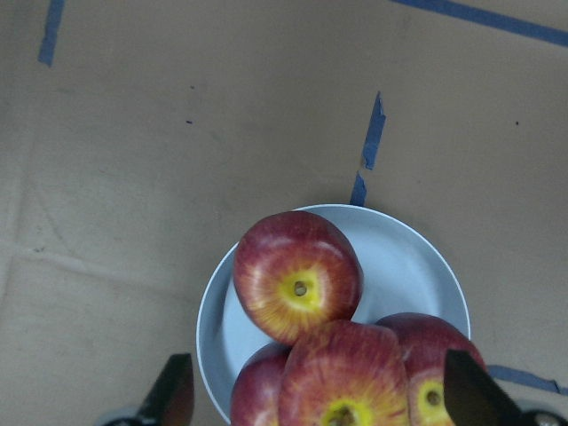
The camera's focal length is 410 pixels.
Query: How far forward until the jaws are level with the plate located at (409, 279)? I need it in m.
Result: ~0.130 m
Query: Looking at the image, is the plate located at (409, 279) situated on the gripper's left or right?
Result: Right
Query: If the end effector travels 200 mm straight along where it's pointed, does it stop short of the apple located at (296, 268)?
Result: Nope
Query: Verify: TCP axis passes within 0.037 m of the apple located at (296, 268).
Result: Yep
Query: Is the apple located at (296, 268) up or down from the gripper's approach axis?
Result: Up
